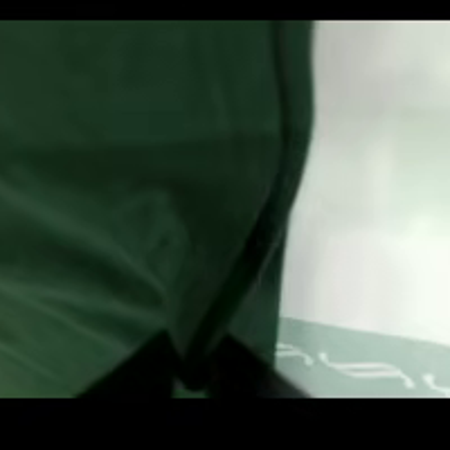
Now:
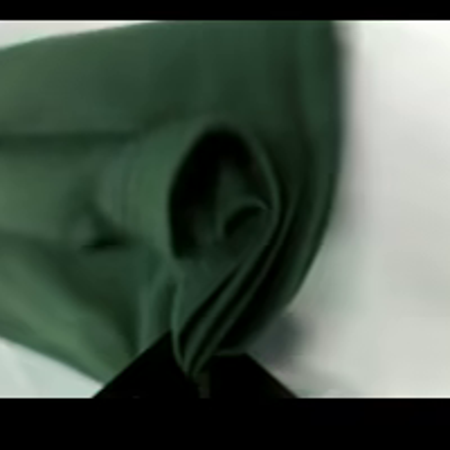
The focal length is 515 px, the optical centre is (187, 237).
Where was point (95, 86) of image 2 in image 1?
out of view
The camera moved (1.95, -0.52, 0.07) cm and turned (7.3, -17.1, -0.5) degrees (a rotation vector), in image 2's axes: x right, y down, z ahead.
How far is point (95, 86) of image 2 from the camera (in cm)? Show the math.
In image 1: out of view, so can't triangulate
Estimated depth ≈ 19.0 cm
